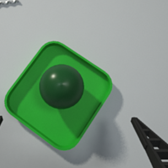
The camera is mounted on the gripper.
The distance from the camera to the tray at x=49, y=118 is 16 cm.
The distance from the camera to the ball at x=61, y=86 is 13 cm.
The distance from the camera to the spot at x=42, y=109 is 16 cm.
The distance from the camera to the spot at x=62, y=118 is 16 cm.
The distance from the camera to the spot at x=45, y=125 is 16 cm.
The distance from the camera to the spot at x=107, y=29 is 19 cm.
